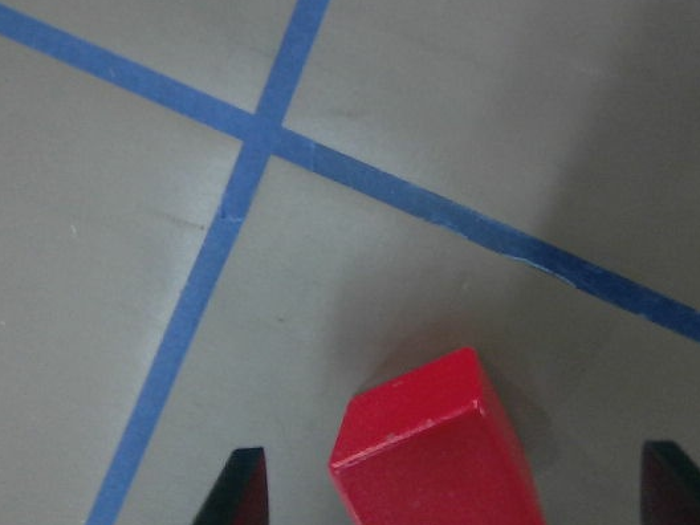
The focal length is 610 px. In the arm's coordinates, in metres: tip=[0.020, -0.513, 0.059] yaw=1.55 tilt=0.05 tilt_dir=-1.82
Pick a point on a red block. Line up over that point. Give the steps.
Red block: at (439, 469)
Where the gripper would land: (448, 439)
Gap right in the picture ≈ -0.003 m
Gap up in the picture ≈ -0.008 m
Picture right, in the arm's axes = (cos(yaw), sin(yaw)) = (cos(1.55), sin(1.55)) = (0.021, 1.000)
Picture up, in the arm's axes = (-sin(yaw), cos(yaw)) = (-1.000, 0.021)
Move = gap right * picture right + gap up * picture up = -0.003 * (0.021, 1.000) + (-0.008) * (-1.000, 0.021) = (0.008, -0.003) m
New position = tip + move = (0.020, -0.513) + (0.008, -0.003) = (0.028, -0.516) m
Distance to move = sqrt(0.008^2 + (-0.003)^2) = 0.009 m
Already lined up (within 0.02 m)? 0.009 < 0.02, so yes
